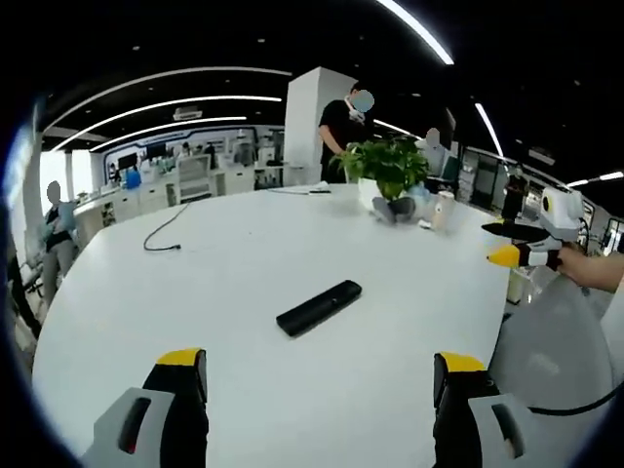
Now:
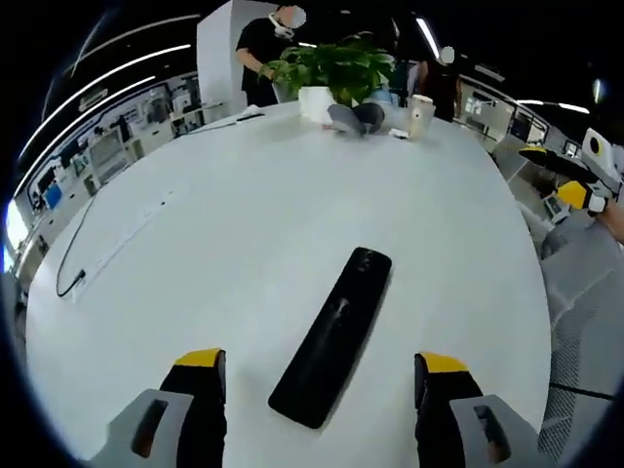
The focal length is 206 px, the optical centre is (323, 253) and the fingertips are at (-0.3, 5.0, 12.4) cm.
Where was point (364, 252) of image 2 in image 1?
[348, 282]
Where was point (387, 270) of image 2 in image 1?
[357, 293]
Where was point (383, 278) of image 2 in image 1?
[352, 295]
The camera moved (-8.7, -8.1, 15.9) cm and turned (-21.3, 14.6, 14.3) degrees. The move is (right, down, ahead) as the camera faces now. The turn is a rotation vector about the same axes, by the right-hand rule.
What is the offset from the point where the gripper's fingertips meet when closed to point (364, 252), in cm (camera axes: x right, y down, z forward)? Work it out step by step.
Match in image 1: (348, 282)
Lens distortion: small
With the camera's turn undone = (348, 282) rotated by (21.3, -14.6, -14.3) degrees = (292, 204)
Shift in x = 292 − 364 = -72 px
Pixels from centre = 292 − 323 = -31 px
Depth = (focal length × move right − pixels from centre × move ahead) ÷ shift = (206 × (-8.7) − (-31) × 15.9) ÷ (-72) = (-1792.2 − (-492.9)) ÷ (-72) = -1299.3 ÷ (-72) = 18.0 cm
Right of the camera = (x − centre x) × depth ÷ focal length = (364 − 323) × 18.0 ÷ 206 = 3.6 cm
Down from the camera = (y − centre y) × depth ÷ focal length = (252 − 253) × 18.0 ÷ 206 = -0.1 cm
From the fingertips = (right, down, depth) − fingertips = (3.6, -0.1, 18.0) − (-0.3, 5.0, 12.4) = (3.9, -5.1, 5.6) cm
Between the fingers? no
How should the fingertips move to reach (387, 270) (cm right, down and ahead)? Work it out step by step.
Match in image 1: (357, 293)
Lens distortion: small
With the camera's turn undone = (357, 293) rotated by (21.3, -14.6, -14.3) degrees = (303, 213)
Shift in x = 303 − 387 = -84 px
Pixels from centre = 303 − 323 = -20 px
Depth = (focal length × move right − pixels from centre × move ahead) ÷ shift = (206 × (-8.7) − (-20) × 15.9) ÷ (-84) = (-1792.2 − (-318)) ÷ (-84) = -1474.2 ÷ (-84) = 17.6 cm
Right of the camera ≈ 5.7 cm
Down from the camera ≈ 1.5 cm
From the fingertips = (right, down, depth) − fingertips = (5.7, 1.5, 17.6) − (-0.3, 5.0, 12.4) = (6.0, -3.5, 5.2) cm
Between the fingers? no
